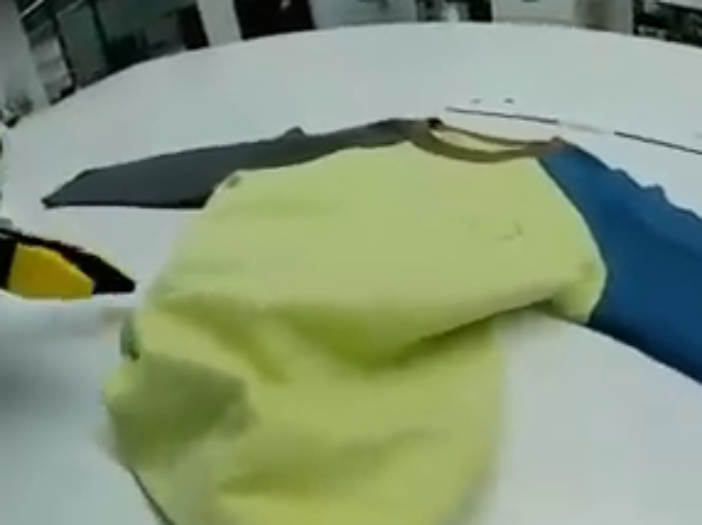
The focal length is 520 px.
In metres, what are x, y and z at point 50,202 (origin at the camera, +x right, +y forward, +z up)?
(-0.365, 0.556, 0.086)

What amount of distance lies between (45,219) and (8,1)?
6228mm

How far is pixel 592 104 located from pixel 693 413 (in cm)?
41.7

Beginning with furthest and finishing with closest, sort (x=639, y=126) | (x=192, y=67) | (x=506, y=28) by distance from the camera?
(x=192, y=67), (x=506, y=28), (x=639, y=126)

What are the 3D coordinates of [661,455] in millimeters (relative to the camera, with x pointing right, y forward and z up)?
(119, 162, -69)

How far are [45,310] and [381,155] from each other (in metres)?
0.293

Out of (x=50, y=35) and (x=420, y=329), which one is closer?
(x=420, y=329)

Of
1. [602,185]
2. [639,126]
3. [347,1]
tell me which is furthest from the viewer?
[347,1]

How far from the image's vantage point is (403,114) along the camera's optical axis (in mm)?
532

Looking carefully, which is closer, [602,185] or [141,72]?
[602,185]

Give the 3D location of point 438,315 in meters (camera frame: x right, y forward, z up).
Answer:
(0.038, 0.220, -0.022)

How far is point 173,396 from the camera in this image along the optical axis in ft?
0.608

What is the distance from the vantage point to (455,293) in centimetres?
22.6

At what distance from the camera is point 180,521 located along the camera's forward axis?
17.0cm

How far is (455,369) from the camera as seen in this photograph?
214mm

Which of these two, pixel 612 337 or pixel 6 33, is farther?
pixel 6 33

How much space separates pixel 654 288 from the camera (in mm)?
233

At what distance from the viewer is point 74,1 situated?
15.604 ft

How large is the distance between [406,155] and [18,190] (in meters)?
0.608

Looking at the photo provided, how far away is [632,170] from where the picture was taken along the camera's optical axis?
0.358 m

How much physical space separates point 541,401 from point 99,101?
132.2 centimetres

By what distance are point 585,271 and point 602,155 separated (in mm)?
191

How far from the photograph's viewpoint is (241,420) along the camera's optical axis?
0.172 m
